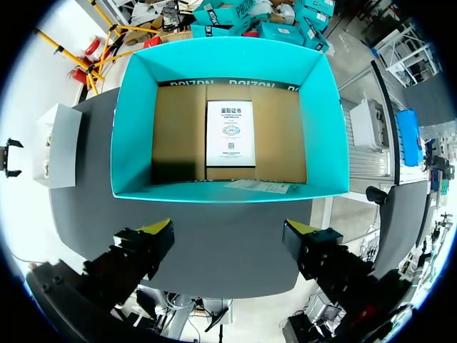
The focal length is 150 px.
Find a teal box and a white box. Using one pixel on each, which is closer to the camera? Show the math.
Teal box: at (307, 75), depth ≈ 27.2 cm
White box: at (230, 144), depth ≈ 34.8 cm
Compare the depths: 27.2 < 34.8
Answer: teal box
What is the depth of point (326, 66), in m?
0.20
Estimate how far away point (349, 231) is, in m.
1.06
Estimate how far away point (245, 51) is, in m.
0.23
